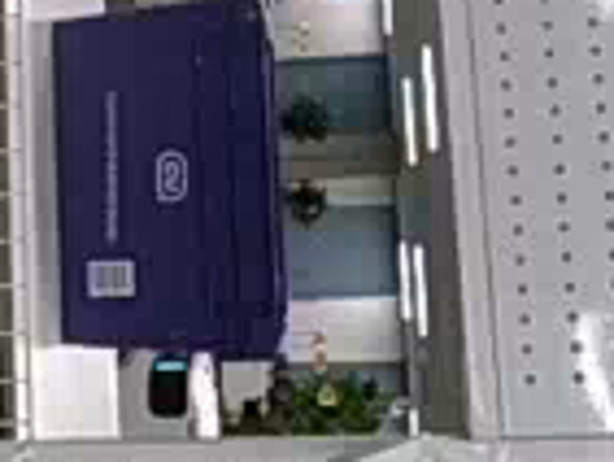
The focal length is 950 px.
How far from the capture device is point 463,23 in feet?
1.783

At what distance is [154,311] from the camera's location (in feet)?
4.522

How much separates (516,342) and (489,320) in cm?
1.8

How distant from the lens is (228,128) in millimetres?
1365

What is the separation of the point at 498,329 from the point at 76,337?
96.3cm

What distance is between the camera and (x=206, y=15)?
136.2cm

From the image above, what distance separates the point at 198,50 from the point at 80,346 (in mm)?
471

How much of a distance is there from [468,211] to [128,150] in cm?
91.7

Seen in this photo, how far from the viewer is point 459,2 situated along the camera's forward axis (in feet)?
1.783

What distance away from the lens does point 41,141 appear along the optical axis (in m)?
1.328

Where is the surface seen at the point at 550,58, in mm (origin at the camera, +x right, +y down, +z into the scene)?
(135, -98, 546)

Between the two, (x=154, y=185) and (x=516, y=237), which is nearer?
(x=516, y=237)

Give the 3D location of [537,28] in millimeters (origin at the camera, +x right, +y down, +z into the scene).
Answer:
(129, -116, 547)

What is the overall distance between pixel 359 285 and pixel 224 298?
9502mm

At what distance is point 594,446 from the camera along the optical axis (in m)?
0.541

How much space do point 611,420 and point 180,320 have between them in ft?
2.959

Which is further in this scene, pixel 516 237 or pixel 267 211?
pixel 267 211

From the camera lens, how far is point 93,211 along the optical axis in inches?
54.62

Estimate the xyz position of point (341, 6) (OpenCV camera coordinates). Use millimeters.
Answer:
(299, -2035, 8526)

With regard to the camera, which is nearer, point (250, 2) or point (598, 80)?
point (598, 80)

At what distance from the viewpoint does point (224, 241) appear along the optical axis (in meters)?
1.369
